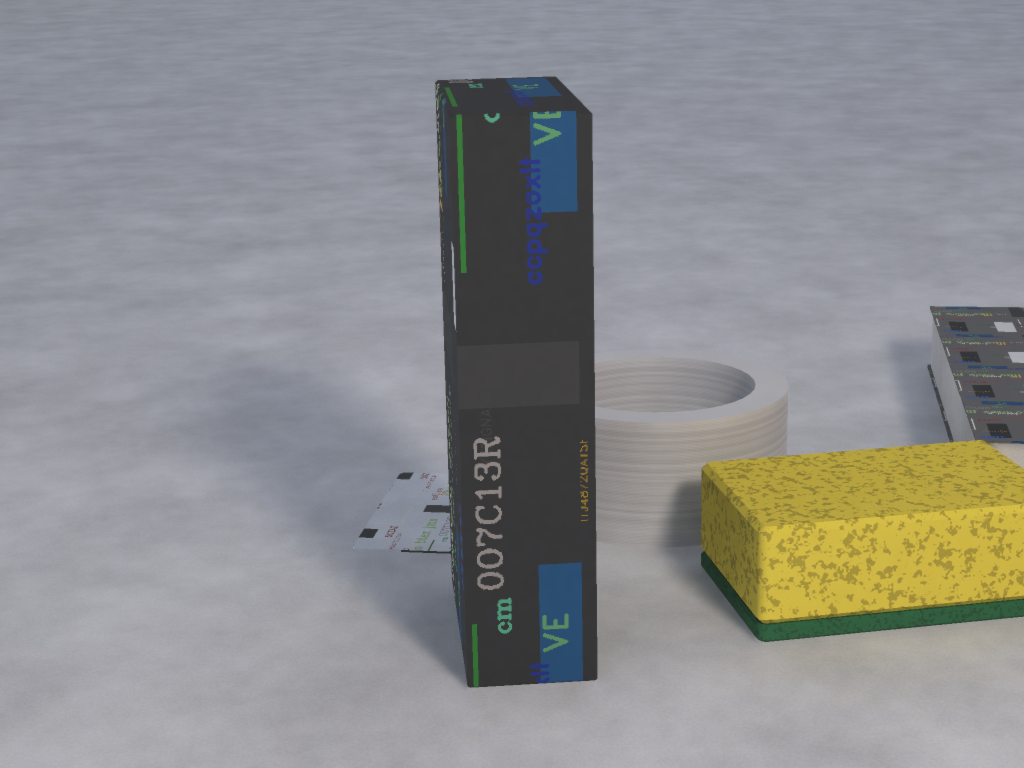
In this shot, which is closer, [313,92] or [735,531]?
[735,531]

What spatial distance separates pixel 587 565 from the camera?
21.22 inches

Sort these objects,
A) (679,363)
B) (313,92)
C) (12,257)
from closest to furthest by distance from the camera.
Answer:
(679,363)
(12,257)
(313,92)

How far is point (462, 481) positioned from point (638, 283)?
0.55 metres

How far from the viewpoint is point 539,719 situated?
526mm

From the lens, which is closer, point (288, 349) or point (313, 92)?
point (288, 349)

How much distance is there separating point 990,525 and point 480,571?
169mm

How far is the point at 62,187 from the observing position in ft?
4.71

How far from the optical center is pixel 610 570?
63.6 centimetres

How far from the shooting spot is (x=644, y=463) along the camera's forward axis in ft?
2.12

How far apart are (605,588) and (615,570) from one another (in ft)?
0.06

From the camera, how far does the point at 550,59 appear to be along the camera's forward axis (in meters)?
2.29

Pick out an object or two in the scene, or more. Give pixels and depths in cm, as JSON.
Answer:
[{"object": "sponge", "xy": [866, 538], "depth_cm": 57.0}]

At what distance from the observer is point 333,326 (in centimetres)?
98.3

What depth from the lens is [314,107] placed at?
1882mm

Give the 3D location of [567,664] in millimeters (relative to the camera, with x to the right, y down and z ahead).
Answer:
(17, 86, 547)

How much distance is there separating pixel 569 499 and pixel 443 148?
0.11 metres

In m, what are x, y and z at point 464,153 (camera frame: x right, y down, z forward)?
(-0.013, -0.065, 0.501)
